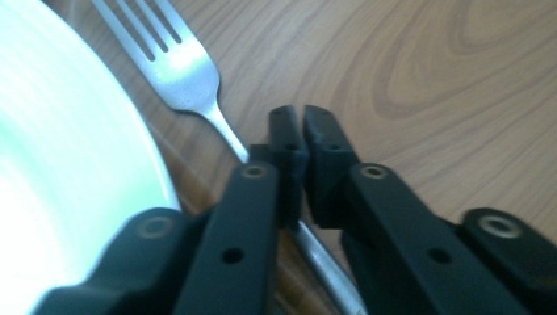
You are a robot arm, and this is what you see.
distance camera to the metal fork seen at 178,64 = 0.105 metres
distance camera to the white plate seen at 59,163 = 0.076 metres
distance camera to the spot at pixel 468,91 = 0.123 metres
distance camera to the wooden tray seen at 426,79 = 0.120 metres
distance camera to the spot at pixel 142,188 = 0.075 metres
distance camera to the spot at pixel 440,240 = 0.056 metres
